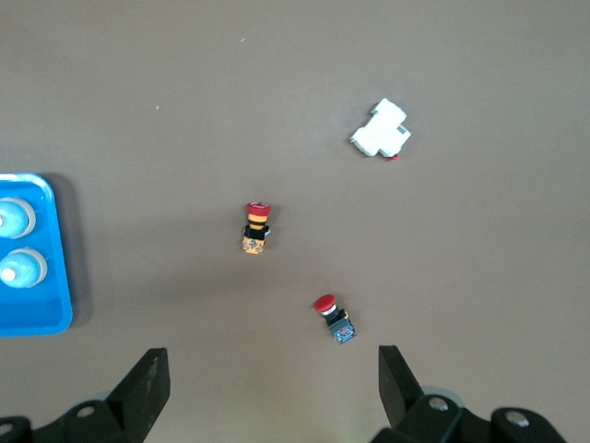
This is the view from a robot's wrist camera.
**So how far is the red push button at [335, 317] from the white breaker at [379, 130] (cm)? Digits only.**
30.7

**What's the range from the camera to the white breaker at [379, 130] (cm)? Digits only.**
53.1

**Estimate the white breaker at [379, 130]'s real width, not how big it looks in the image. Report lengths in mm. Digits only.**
83

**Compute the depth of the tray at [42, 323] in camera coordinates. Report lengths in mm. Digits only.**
592

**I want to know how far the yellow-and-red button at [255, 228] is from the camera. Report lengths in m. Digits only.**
0.560

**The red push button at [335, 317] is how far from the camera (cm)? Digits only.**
59.1

